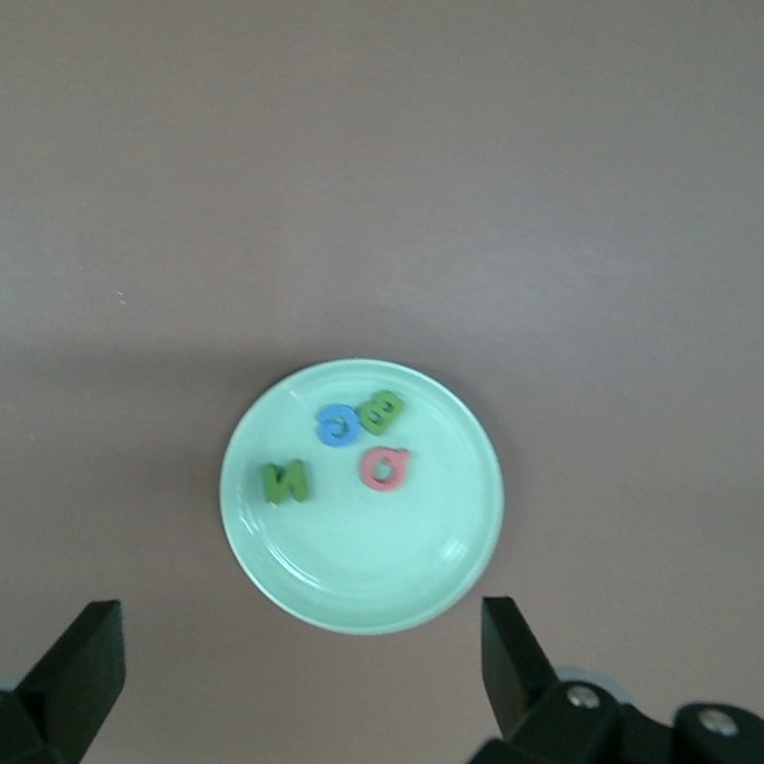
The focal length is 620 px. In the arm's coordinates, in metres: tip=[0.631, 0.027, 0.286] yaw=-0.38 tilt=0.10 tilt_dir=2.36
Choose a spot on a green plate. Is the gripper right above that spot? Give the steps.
Green plate: at (376, 553)
Going straight down, the gripper lands at: (362, 437)
Gap right in the picture ≈ 0.010 m
Gap up in the picture ≈ -0.087 m
Picture right, in the arm's axes = (cos(yaw), sin(yaw)) = (cos(-0.38), sin(-0.38)) = (0.929, -0.371)
Picture up, in the arm's axes = (-sin(yaw), cos(yaw)) = (0.371, 0.929)
Move = gap right × picture right + gap up × picture up = 0.010 × (0.929, -0.371) + (-0.087) × (0.371, 0.929) = (-0.023, -0.085) m
Target = tip + move = (0.631, 0.027) + (-0.023, -0.085) = (0.608, -0.058) m
Distance to move = √((-0.023)² + (-0.085)²) = 0.088 m
Lined up (within 0.02 m)? 0.088 ≥ 0.02, so no
